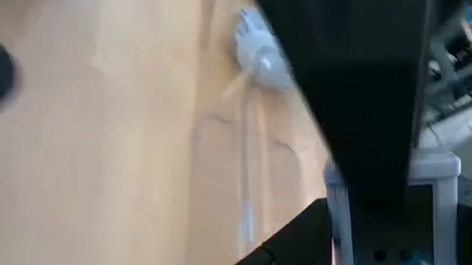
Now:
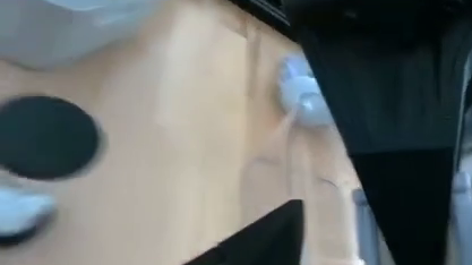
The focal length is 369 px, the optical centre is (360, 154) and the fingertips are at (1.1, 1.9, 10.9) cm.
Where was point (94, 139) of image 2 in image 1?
[11, 69]
